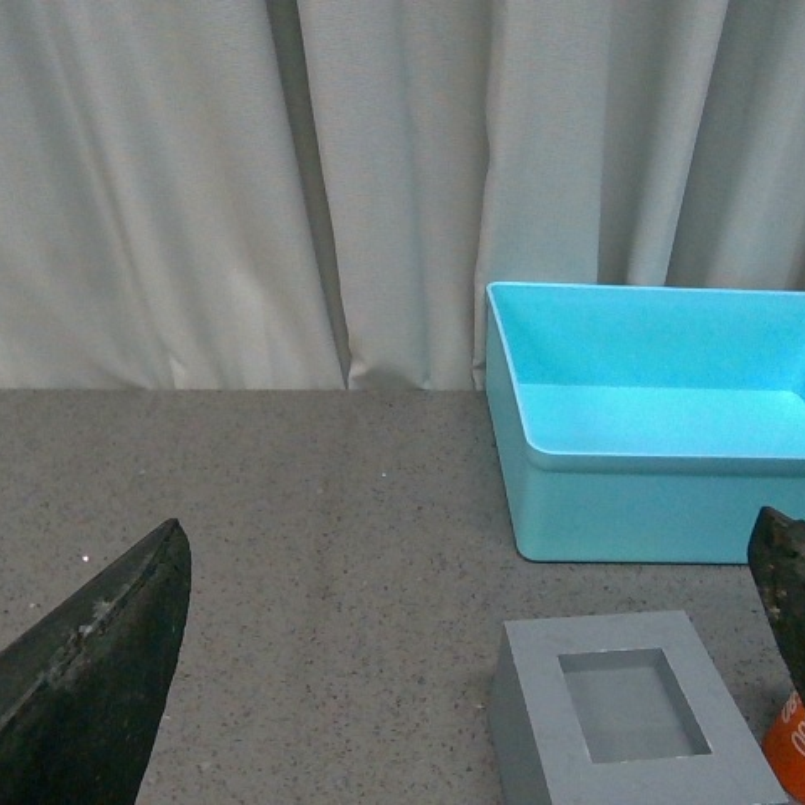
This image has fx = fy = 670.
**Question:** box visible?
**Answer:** yes

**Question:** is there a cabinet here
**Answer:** no

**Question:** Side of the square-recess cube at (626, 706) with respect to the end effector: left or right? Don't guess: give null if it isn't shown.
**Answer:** right

